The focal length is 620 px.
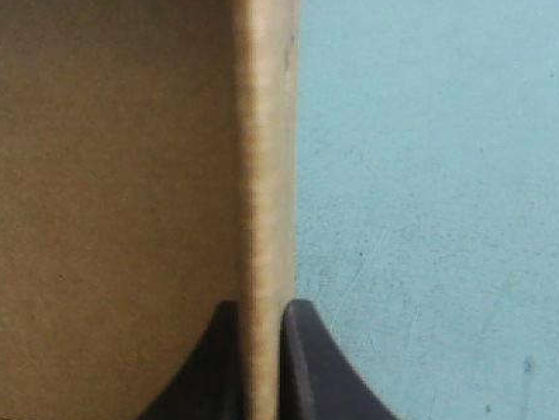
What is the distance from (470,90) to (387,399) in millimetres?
230

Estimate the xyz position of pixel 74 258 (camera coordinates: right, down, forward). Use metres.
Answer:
(-0.061, 0.014, 0.186)

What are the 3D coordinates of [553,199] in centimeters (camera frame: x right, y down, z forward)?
(18.7, -0.7, 43.8)

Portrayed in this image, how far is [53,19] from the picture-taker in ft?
0.55

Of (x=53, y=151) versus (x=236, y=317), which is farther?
(x=53, y=151)

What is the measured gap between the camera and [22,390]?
0.641ft

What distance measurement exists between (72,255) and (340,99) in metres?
0.31

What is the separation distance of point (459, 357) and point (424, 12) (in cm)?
26.3

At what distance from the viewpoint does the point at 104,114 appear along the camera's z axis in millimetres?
174

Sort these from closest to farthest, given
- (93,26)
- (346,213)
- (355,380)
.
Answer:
1. (355,380)
2. (93,26)
3. (346,213)

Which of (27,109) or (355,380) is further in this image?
(27,109)

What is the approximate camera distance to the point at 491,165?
44.5cm

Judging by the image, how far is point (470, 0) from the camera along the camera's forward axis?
19.55 inches

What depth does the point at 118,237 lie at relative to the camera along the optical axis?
184 millimetres

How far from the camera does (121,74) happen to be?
17.1 centimetres

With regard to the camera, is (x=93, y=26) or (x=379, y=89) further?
(x=379, y=89)

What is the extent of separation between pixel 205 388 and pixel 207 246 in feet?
0.33

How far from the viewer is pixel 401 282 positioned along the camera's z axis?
41.2 centimetres

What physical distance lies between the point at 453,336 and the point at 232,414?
343 millimetres

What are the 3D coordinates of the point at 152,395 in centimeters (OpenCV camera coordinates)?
(-4.0, 5.8, 19.7)

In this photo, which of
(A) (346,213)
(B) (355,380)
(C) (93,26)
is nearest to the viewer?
(B) (355,380)

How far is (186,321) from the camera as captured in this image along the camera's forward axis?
0.628 ft

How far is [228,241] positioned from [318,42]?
32.6 centimetres
